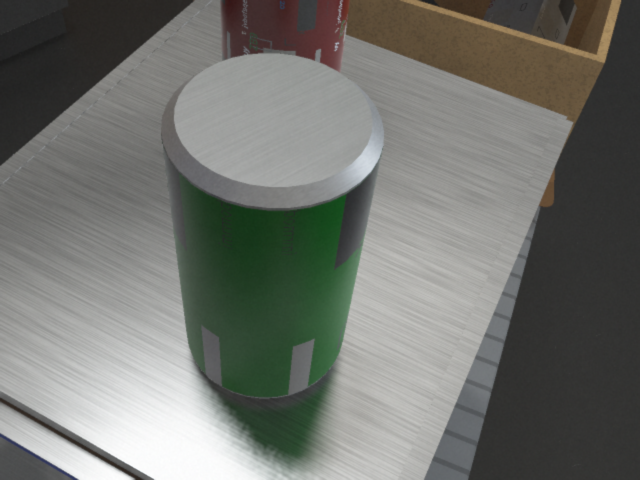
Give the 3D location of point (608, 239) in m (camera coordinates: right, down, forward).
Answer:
(0.835, -0.001, 2.037)

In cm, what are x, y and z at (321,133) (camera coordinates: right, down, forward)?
(0.0, -3.1, 20.3)

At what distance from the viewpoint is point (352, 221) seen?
210 millimetres

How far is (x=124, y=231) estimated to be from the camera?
329mm

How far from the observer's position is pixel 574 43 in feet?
2.982

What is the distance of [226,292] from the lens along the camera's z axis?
0.224 metres

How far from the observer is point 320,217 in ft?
0.646

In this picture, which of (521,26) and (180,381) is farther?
(521,26)

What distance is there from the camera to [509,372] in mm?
1735

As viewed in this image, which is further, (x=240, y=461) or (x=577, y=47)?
(x=577, y=47)

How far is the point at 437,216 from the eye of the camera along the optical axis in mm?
350

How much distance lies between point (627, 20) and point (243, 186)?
9.771 ft

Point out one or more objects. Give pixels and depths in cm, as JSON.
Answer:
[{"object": "can", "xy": [269, 215], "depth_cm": 19.1}]

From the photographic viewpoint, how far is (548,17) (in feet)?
2.500

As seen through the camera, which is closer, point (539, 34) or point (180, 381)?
point (180, 381)

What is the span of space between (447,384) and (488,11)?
616mm

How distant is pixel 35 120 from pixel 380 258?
2.063 m

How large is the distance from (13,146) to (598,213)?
1.745 m
